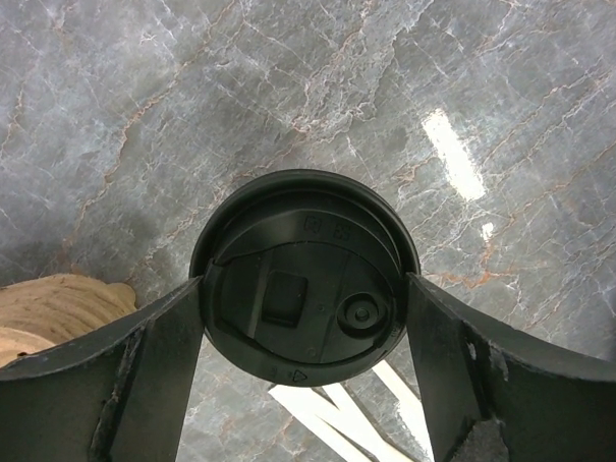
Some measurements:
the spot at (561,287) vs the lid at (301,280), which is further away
The more distant is the spot at (561,287).
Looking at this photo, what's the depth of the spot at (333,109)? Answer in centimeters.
Close to 22.2 cm.
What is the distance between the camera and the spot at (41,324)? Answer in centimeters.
Roughly 16.4 cm.
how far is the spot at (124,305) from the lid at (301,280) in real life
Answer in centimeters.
Straight line: 11.6 cm.
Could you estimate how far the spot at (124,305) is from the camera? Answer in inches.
8.1 in, roughly.
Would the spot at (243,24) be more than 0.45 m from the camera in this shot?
No
